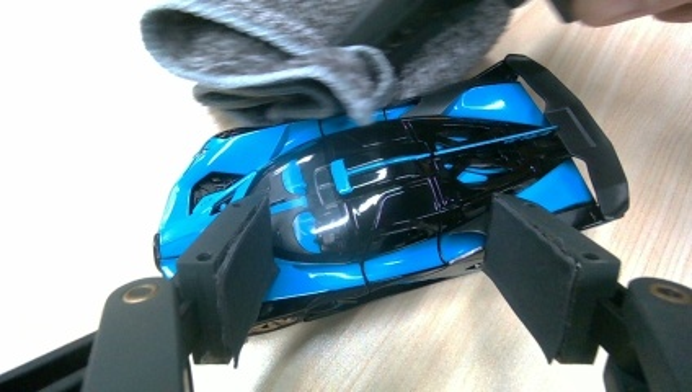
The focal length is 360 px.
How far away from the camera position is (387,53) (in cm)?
13.0

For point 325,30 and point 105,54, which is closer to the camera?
point 325,30

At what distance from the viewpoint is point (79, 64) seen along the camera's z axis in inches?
6.73

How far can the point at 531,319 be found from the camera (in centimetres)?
7.7

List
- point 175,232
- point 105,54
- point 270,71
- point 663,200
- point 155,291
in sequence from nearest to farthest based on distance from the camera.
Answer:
point 155,291, point 175,232, point 270,71, point 663,200, point 105,54

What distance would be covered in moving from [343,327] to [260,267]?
4.9cm

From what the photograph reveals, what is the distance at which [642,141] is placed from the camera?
159 millimetres

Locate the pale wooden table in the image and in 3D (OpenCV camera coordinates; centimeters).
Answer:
(637, 123), at (13.6, -3.4, 16.4)

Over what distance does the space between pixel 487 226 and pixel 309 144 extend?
6.3 cm

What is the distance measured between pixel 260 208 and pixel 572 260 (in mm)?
66

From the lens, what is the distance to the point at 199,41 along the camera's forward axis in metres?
0.123

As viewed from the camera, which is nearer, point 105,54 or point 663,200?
point 663,200

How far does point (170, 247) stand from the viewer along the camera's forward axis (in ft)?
0.320

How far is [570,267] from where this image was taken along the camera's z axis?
6.4cm

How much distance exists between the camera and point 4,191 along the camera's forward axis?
0.138 metres

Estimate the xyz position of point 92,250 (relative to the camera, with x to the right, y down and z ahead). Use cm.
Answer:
(-9.3, 2.0, 12.9)

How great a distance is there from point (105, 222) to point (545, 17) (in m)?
0.241

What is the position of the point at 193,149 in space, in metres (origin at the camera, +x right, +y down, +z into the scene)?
(-0.065, -0.020, 0.150)
